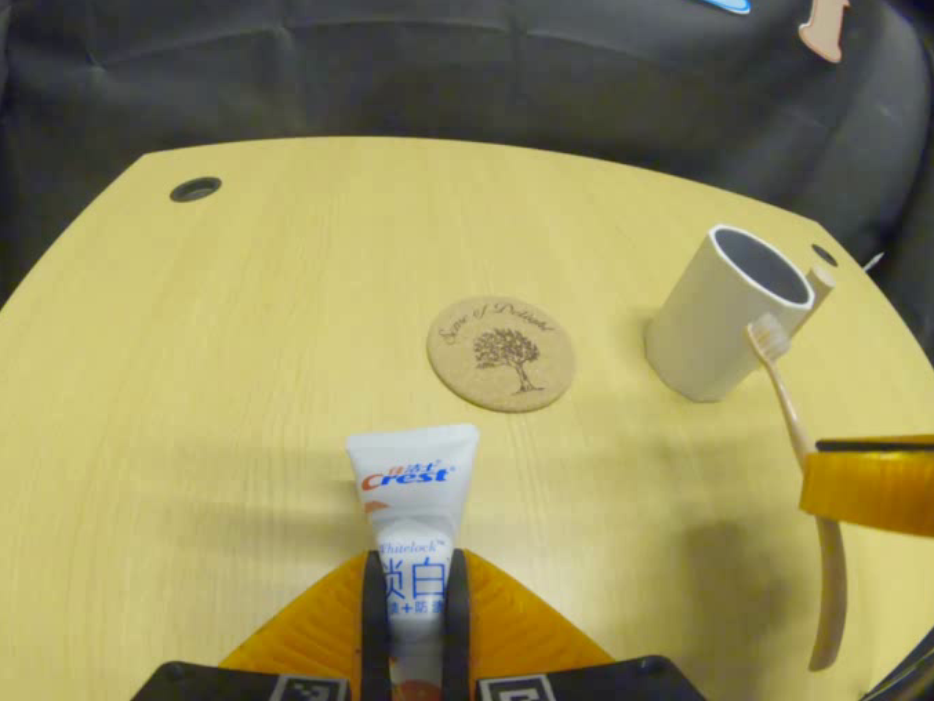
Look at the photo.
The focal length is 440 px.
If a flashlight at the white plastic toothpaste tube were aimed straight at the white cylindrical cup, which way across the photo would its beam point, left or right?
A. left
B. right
B
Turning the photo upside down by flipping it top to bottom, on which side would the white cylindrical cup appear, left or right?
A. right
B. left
A
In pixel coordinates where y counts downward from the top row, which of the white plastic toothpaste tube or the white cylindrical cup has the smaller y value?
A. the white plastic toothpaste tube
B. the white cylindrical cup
B
